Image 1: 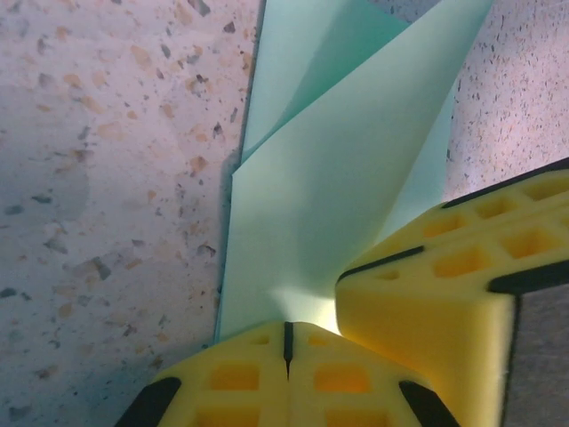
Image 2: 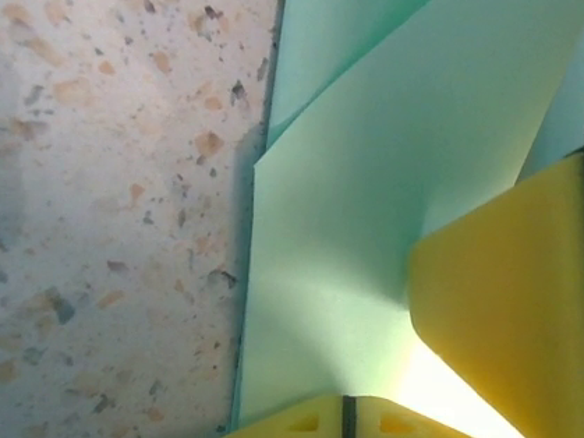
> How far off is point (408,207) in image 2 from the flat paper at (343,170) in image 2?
About 1.7 cm.
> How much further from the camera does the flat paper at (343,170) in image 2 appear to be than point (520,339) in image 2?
About 2.8 cm.
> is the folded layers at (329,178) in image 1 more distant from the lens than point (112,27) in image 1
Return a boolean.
True
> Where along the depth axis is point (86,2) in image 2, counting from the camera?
About 6.7 cm.
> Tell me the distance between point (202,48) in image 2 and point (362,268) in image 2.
About 4.4 cm.
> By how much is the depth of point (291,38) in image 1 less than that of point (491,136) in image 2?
2.4 cm.
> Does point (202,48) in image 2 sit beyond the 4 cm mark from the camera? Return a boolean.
True
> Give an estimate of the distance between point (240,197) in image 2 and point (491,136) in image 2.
About 5.9 cm.
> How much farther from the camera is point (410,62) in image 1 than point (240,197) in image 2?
3.7 cm.
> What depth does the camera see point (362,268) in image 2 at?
About 9.3 cm.
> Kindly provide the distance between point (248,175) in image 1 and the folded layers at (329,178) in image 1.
About 2.7 cm.
